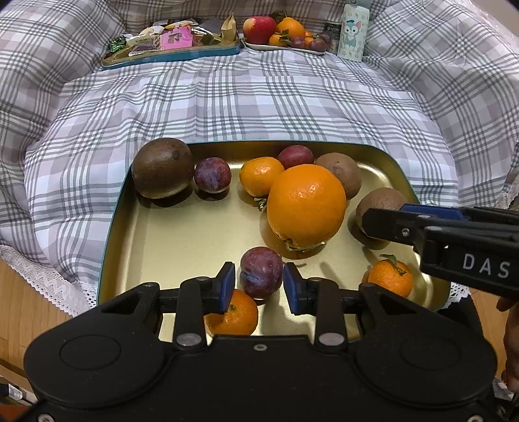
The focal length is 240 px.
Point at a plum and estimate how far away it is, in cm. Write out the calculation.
Pixel: (262, 266)
Edges: (260, 299), (262, 246)
Size in the image = sqrt((262 - 260)**2 + (299 - 246)**2) = 53 px
True size ~ 3.9 cm
Depth = focal length * true size / size in the image = 240 * 3.9 / 53 = 17.7 cm
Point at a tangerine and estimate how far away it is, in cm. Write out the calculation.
Pixel: (258, 173)
Edges: (247, 192), (271, 156)
Size in the image = sqrt((271 - 247)**2 + (192 - 156)**2) = 43 px
True size ~ 4.3 cm
Depth = focal length * true size / size in the image = 240 * 4.3 / 43 = 24.0 cm
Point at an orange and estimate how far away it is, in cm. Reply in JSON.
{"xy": [307, 203], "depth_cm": 18.2}
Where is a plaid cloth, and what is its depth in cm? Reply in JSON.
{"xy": [431, 95], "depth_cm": 36.3}
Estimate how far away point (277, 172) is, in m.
0.229
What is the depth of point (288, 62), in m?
0.415
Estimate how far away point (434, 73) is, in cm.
31.4
